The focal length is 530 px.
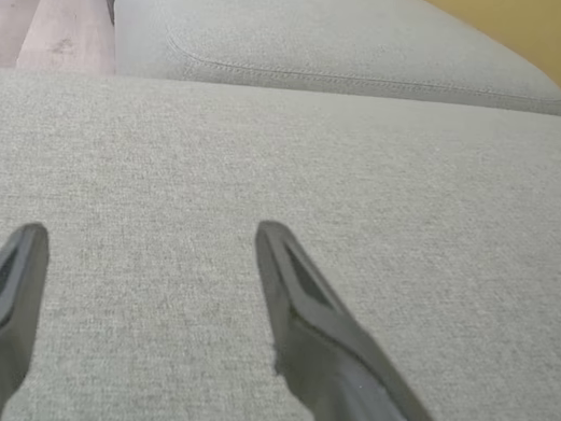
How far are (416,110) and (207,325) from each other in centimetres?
31.0

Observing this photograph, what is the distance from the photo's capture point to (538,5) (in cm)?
91.6

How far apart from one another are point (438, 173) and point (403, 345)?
15.0 centimetres

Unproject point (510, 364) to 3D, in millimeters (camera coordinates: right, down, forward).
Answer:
(84, 57, 222)

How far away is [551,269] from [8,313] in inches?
10.43

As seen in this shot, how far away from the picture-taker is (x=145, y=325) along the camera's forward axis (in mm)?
185

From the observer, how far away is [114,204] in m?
0.236

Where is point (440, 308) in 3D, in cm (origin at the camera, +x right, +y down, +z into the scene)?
(6.3, 4.0, 23.6)

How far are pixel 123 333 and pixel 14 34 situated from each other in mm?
1548

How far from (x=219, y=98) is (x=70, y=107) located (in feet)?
0.363

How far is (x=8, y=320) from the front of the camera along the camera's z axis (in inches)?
2.87

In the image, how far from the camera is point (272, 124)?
35.2 cm

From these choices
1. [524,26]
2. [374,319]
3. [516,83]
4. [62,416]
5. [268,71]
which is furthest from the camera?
[524,26]

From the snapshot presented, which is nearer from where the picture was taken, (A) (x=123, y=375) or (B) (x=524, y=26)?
(A) (x=123, y=375)

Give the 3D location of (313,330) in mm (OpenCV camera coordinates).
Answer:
(5, 18, 83)

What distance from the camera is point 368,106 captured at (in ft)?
1.431

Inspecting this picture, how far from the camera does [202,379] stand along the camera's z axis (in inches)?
6.88

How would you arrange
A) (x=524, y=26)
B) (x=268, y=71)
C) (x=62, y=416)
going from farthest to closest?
(x=524, y=26) → (x=268, y=71) → (x=62, y=416)

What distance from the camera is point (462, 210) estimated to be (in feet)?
1.006

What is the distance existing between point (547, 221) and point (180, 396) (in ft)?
0.769

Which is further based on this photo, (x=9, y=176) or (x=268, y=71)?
(x=268, y=71)

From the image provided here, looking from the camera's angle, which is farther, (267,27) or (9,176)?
(267,27)

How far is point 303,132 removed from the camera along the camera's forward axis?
34.9 centimetres
